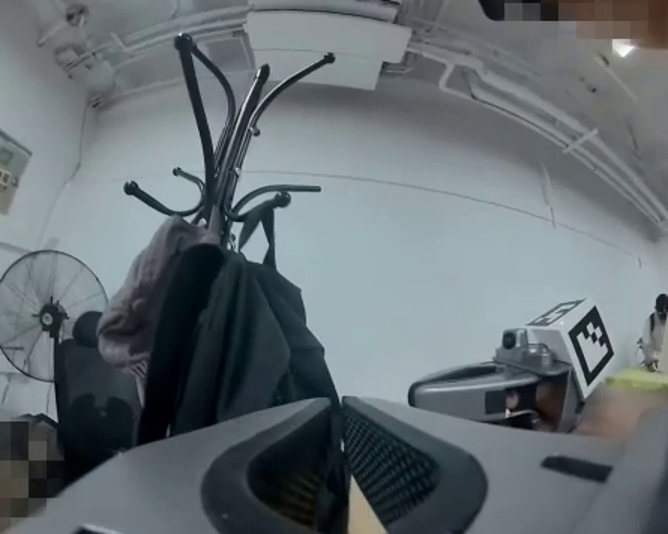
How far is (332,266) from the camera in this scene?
4.254ft

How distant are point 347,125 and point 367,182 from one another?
0.49 meters

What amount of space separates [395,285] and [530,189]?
5.278 ft

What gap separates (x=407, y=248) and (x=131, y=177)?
6.654 ft

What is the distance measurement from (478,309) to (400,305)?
56.7 centimetres

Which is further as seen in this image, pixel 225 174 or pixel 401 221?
pixel 401 221

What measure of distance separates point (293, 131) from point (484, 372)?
1701mm

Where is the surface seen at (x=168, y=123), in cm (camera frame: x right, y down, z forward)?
(-128.8, -115.6, 139.8)

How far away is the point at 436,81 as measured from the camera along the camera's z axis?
66.61 inches

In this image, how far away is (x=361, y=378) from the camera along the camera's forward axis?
1188 mm

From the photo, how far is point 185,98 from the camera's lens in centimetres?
144.8

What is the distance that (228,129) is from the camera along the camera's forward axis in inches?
13.32

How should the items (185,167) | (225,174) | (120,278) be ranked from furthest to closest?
(185,167) > (120,278) > (225,174)

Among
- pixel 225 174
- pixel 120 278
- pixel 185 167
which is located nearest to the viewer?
pixel 225 174

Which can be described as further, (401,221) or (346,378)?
(401,221)

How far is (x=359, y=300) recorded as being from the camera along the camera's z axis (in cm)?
127.3

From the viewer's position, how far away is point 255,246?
4.185 ft

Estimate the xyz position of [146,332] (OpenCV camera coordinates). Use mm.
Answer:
(-197, 66, 191)

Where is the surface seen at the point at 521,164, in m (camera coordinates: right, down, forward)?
(1.697, -0.957, 1.644)

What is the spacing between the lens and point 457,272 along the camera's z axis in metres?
1.37

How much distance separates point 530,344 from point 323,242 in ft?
3.92

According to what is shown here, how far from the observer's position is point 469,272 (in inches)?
54.35
